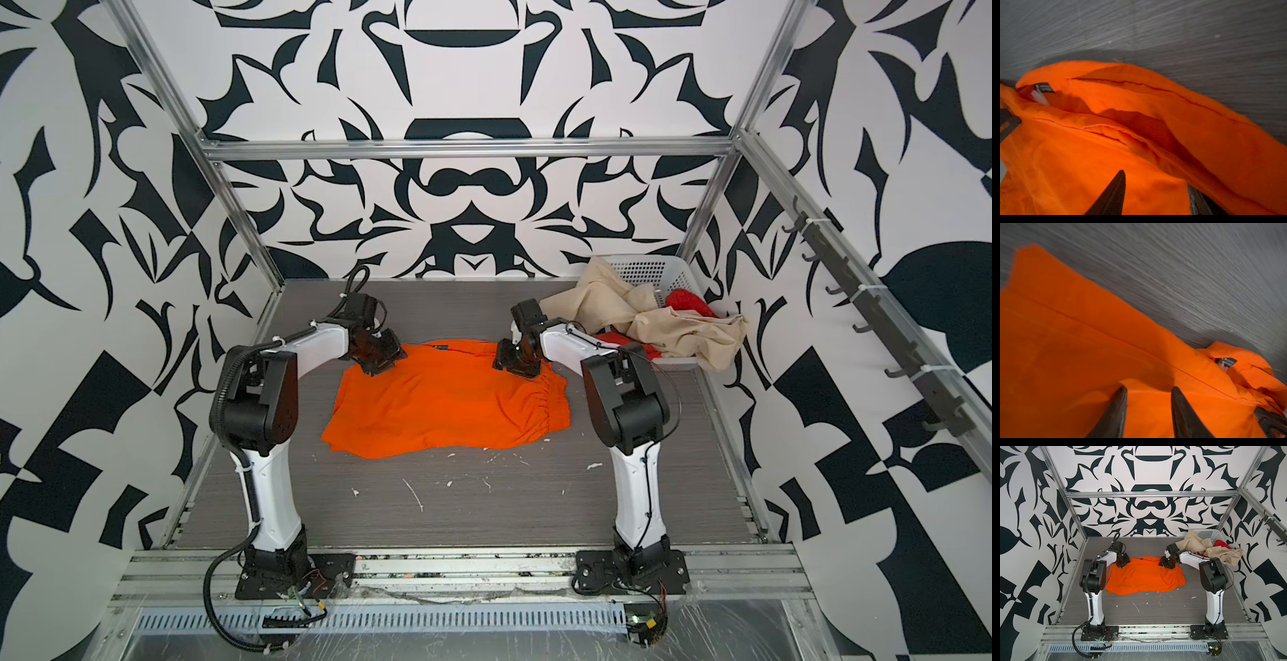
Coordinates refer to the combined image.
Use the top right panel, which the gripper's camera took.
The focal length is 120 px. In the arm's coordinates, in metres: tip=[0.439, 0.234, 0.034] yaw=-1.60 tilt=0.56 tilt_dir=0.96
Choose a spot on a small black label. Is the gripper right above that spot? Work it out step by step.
Small black label: at (1044, 87)
Going straight down, the gripper lands at: (1159, 172)
Gap right in the image ≈ -0.157 m
Gap up in the image ≈ 0.063 m
Image right, in the arm's axes = (cos(yaw), sin(yaw)) = (cos(-1.60), sin(-1.60)) = (-0.029, -1.000)
Image up, in the arm's axes = (-sin(yaw), cos(yaw)) = (1.000, -0.029)
Move = gap right · image right + gap up · image up = -0.157 · (-0.029, -1.000) + 0.063 · (1.000, -0.029) = (0.068, 0.155) m
Goal = tip + move = (0.439, 0.234) + (0.068, 0.155) = (0.507, 0.389) m
Length of the move = √(0.068² + 0.155²) = 0.169 m
Lined up (within 0.02 m)? 0.169 ≥ 0.02, so no
